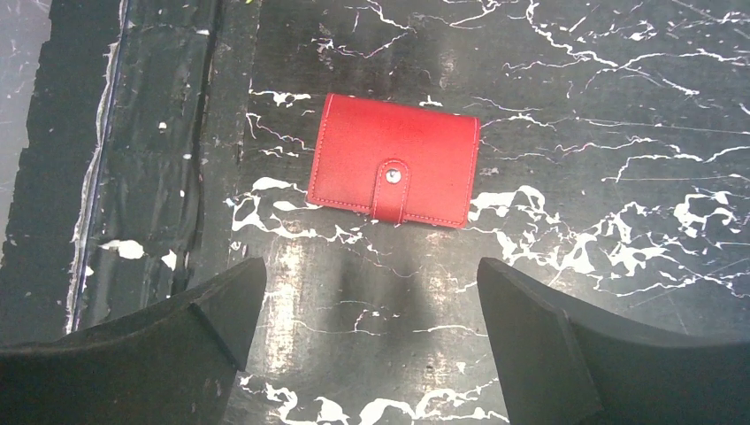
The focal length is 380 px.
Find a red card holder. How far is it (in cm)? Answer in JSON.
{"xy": [394, 163], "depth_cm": 24.6}
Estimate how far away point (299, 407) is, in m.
0.251
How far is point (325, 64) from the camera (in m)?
0.280
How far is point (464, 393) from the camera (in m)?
0.252
